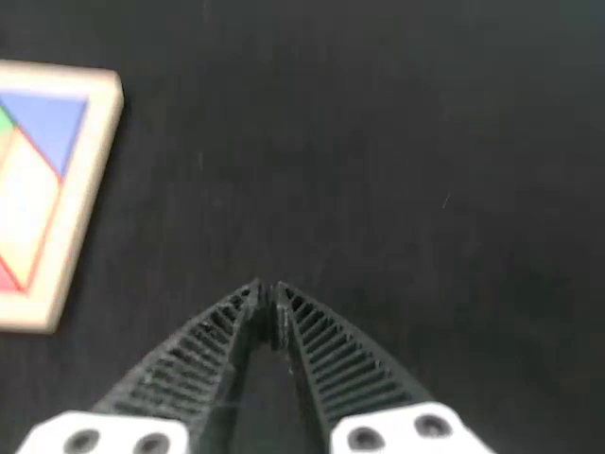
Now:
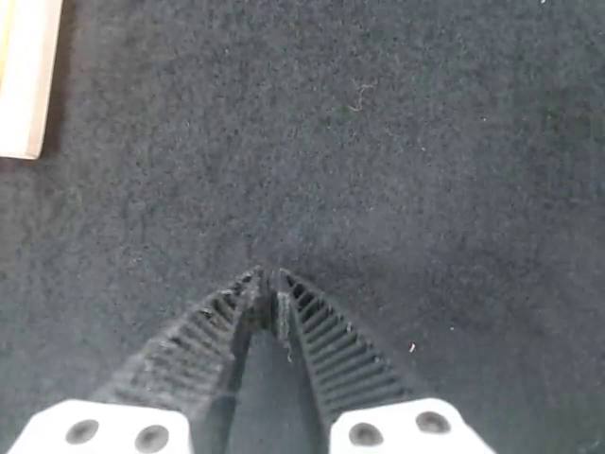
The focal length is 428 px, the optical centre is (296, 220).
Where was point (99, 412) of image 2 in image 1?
on the gripper
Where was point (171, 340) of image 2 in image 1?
on the gripper
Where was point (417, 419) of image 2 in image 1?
on the gripper
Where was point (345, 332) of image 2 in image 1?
on the gripper
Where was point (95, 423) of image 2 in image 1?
on the gripper
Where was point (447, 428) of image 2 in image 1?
on the gripper
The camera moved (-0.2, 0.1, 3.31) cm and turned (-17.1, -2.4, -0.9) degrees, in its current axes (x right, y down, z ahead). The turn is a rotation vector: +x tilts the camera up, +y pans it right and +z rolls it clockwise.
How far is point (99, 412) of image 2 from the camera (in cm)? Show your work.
Same point in image 1: it moves with the camera, so can't triangulate
Estimated depth: about 7.5 cm
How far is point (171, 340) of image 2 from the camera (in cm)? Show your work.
Same point in image 1: it moves with the camera, so can't triangulate
Estimated depth: about 9.6 cm
